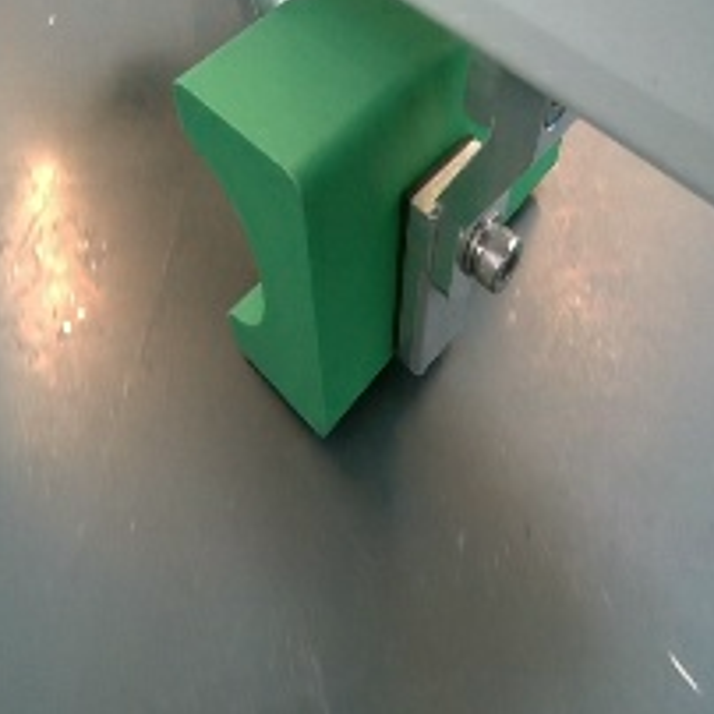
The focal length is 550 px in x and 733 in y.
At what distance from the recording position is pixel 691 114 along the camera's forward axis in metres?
0.06

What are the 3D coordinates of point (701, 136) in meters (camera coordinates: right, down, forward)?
(0.038, -0.018, 0.062)

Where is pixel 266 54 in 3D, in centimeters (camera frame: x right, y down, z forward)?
(-1.8, -4.4, 10.9)

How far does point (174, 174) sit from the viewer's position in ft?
0.58

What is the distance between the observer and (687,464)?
5.46 inches

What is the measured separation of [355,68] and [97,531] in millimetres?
96

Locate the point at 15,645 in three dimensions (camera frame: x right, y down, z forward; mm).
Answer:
(-74, 47, 115)

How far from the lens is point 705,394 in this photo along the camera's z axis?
14.8 centimetres

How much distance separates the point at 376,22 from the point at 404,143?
0.75 inches

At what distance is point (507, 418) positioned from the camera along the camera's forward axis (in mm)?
143

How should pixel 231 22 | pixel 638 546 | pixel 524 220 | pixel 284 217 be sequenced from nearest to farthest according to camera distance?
pixel 284 217 < pixel 638 546 < pixel 524 220 < pixel 231 22

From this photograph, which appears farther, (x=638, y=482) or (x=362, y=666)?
(x=638, y=482)

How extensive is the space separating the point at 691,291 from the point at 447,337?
7.7cm

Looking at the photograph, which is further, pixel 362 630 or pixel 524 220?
pixel 524 220

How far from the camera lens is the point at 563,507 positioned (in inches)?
5.24

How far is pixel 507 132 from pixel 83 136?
0.14m

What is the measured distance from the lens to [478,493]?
0.13 meters

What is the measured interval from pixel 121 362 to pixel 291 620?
0.230 ft

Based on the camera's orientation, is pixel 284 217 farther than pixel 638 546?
No

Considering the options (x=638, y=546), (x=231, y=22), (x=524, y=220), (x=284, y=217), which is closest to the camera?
(x=284, y=217)

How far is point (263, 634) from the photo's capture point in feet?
0.39

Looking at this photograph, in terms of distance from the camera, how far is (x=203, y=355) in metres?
0.15

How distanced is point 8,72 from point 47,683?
166 millimetres
